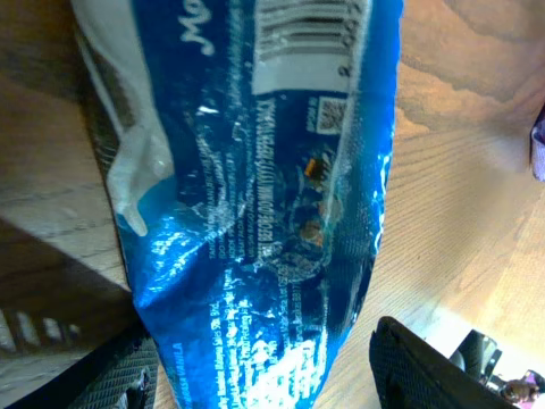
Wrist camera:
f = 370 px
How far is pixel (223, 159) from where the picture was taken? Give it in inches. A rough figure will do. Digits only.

3

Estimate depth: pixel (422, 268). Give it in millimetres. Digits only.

281

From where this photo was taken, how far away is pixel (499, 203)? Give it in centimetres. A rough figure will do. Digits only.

41

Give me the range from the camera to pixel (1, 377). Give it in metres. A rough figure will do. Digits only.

0.07

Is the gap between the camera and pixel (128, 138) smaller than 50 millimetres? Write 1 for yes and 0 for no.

0

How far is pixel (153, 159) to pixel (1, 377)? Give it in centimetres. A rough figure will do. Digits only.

5

